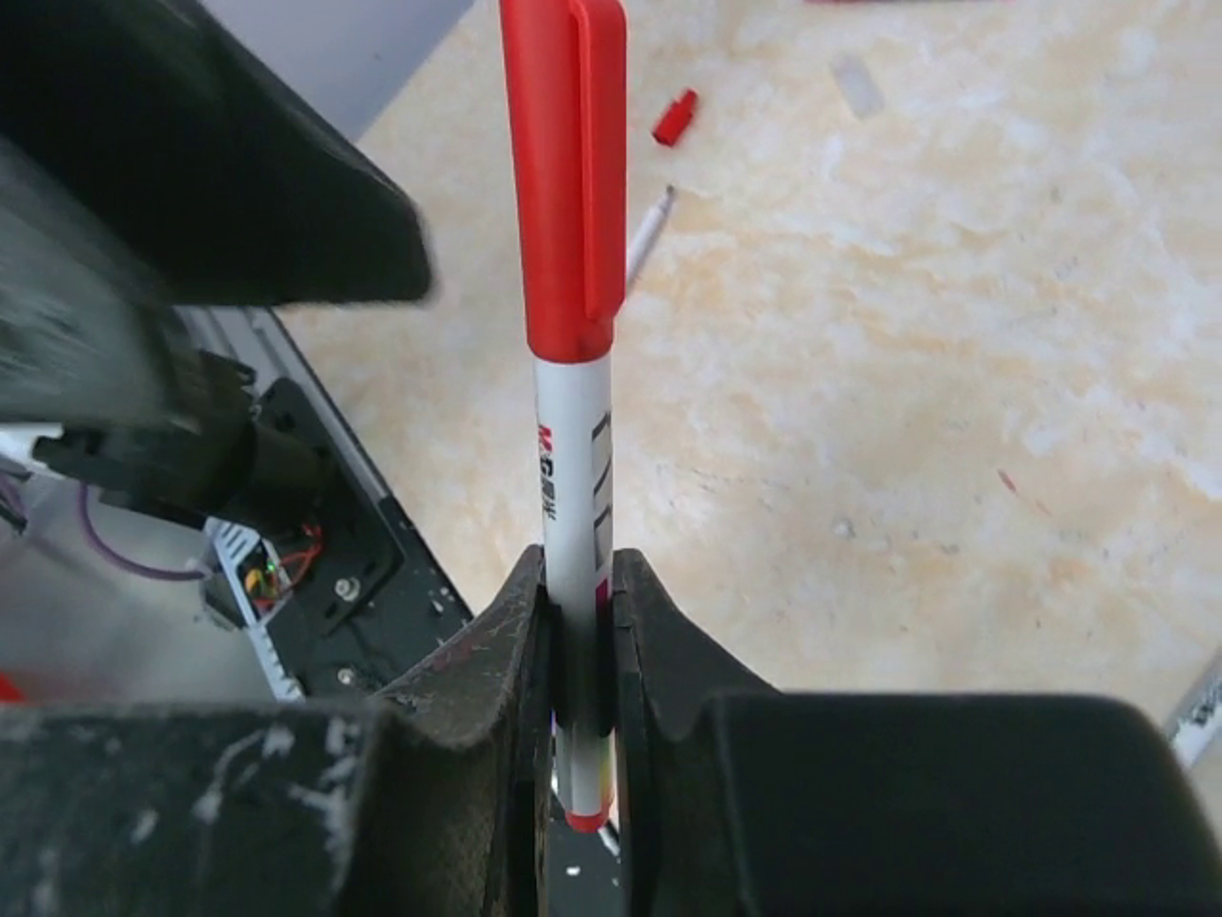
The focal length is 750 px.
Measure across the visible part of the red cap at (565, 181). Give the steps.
Physical size ≈ 1.2 cm
Edges: (516, 181), (625, 181)
Apparent size = 625 - 516 = 109 px
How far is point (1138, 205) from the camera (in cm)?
31.1
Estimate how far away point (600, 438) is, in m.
0.101
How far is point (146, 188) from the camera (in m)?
0.103
